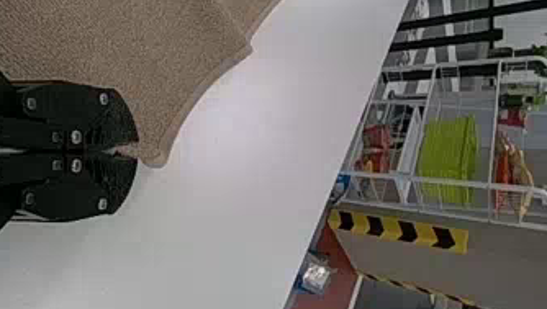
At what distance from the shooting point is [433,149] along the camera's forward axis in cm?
154.8

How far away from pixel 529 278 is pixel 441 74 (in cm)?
116.8

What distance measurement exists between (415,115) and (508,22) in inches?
355.56

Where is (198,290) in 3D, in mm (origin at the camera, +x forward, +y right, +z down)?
(288, -61, 111)

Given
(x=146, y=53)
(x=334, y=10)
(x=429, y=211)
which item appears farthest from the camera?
(x=429, y=211)

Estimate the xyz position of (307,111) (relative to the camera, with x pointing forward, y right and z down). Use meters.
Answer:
(0.420, 0.039, -0.050)

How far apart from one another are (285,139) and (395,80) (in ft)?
6.184

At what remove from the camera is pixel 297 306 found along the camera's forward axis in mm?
2282

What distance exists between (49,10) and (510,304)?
2.711 m

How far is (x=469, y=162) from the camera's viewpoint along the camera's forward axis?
58.20 inches

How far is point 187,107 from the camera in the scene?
267 millimetres

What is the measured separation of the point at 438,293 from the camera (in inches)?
98.36

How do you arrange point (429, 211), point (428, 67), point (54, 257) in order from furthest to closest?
point (428, 67) > point (429, 211) > point (54, 257)

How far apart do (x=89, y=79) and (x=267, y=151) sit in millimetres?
189

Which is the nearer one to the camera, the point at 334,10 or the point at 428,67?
the point at 334,10

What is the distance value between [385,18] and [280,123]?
38.1 cm

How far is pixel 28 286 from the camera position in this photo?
0.603ft

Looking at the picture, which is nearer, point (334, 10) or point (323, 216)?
point (334, 10)

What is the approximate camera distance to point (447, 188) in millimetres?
1506

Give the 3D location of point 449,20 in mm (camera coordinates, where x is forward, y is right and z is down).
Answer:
(2015, 984, -754)

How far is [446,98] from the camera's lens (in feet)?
6.588

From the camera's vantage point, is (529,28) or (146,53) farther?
(529,28)

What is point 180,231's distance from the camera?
0.884 ft
